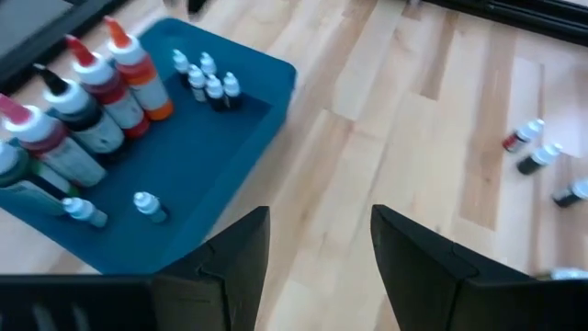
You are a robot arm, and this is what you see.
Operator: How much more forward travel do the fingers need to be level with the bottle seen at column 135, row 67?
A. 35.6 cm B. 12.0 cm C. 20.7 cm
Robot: C. 20.7 cm
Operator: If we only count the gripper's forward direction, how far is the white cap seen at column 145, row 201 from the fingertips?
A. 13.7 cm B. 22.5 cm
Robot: A. 13.7 cm
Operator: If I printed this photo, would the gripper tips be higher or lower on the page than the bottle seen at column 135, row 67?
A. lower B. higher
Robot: A. lower
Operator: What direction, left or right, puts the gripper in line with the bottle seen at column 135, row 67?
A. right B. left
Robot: B. left
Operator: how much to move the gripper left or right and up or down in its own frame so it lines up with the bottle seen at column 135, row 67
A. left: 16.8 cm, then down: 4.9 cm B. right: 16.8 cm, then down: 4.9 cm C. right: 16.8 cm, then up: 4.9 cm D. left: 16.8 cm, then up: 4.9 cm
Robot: D. left: 16.8 cm, then up: 4.9 cm
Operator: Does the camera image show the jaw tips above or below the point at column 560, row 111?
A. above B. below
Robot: B. below
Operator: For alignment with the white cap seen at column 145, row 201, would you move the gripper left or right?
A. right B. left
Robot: B. left
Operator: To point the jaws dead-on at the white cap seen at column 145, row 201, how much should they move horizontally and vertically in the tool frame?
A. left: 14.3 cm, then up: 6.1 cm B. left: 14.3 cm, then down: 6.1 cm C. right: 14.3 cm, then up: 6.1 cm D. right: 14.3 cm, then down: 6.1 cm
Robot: B. left: 14.3 cm, then down: 6.1 cm
